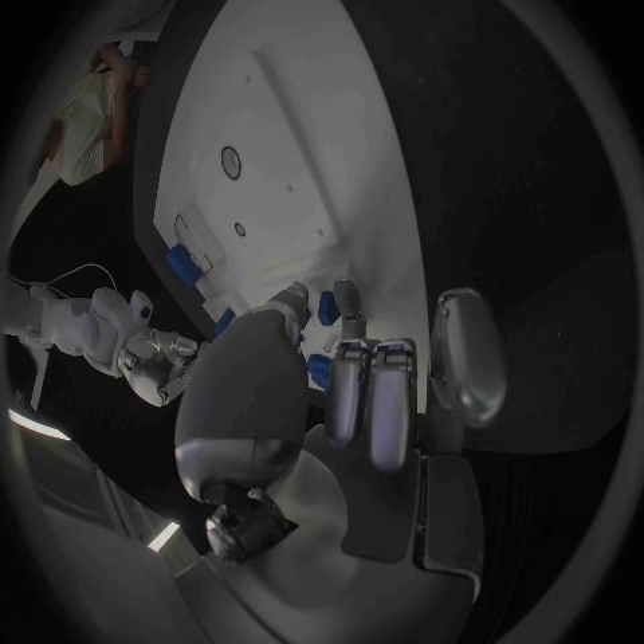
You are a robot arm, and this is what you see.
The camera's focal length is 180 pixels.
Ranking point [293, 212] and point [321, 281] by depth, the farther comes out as point [321, 281].
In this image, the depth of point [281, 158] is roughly 0.09 metres.
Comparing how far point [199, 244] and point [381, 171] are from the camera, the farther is point [199, 244].
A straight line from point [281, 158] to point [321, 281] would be 0.08 metres long.
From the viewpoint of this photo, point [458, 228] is 0.09 metres away.
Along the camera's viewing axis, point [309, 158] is 0.09 metres out.
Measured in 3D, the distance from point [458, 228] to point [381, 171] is 0.05 metres.
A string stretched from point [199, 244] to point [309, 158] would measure 0.16 metres.
